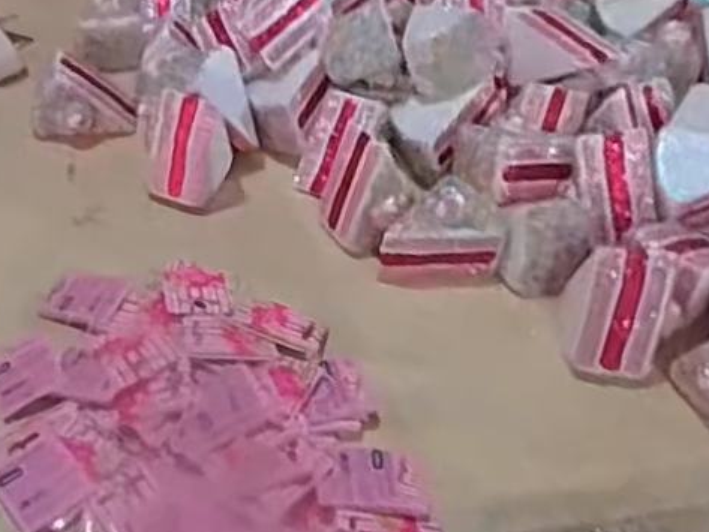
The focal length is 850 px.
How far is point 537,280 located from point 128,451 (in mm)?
321

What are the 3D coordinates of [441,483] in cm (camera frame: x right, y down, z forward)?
(5.1, 13.1, 54.2)

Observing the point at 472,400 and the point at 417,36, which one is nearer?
the point at 472,400

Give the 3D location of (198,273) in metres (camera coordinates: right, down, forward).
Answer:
(-0.116, 0.006, 0.624)

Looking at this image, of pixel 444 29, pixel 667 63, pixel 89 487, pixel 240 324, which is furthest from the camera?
pixel 667 63

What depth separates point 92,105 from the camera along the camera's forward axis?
0.713 m

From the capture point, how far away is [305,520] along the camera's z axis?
489 millimetres

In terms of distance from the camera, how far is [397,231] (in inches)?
24.73

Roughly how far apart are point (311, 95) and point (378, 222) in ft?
0.492

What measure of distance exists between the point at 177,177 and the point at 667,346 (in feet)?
1.243

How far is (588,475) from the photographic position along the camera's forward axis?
0.561m

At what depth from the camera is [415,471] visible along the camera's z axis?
0.539m

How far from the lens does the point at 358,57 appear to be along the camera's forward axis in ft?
2.325

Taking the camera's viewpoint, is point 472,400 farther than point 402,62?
No

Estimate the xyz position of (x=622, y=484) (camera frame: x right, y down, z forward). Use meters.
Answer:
(0.160, 0.132, 0.557)

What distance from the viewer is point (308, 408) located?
548 millimetres

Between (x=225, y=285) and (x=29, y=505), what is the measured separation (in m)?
0.212

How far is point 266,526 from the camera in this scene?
0.485 m

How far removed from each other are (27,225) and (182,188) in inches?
4.92

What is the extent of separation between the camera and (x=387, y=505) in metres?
0.509

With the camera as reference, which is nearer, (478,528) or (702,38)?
(478,528)

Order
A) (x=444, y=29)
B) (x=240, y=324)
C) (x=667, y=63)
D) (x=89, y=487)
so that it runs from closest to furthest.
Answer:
1. (x=89, y=487)
2. (x=240, y=324)
3. (x=444, y=29)
4. (x=667, y=63)

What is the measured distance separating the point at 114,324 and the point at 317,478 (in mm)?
178
